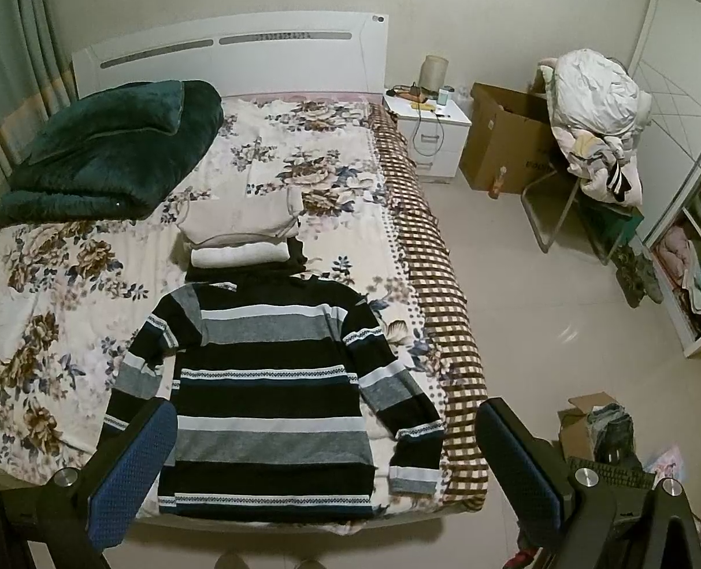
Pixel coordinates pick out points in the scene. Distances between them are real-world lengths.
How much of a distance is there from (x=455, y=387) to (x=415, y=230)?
1.606ft

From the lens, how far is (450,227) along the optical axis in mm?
1810

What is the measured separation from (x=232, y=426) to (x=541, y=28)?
8.011ft

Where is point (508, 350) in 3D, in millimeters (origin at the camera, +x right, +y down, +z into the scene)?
(679, 275, 1400)

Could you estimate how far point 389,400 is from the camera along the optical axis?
2.354 ft

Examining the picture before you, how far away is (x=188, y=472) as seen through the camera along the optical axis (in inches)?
23.34

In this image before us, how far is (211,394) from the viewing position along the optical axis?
2.253 ft

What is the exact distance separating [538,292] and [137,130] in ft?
6.275

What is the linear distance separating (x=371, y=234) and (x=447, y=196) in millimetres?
1137

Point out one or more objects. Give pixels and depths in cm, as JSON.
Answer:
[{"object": "brown cardboard box", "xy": [502, 148], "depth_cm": 177.3}, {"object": "white bedside cabinet", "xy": [430, 134], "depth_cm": 170.6}]

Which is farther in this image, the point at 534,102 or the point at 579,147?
the point at 534,102

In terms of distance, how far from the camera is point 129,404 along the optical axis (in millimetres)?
642

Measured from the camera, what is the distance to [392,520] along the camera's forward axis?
2.088 ft

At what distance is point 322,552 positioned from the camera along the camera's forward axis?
2.756ft

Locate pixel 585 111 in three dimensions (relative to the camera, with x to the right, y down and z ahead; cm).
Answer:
(112.5, -82.7, 126.9)

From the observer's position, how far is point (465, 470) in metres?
0.648

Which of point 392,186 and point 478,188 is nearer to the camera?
point 392,186

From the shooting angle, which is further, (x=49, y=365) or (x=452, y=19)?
(x=452, y=19)
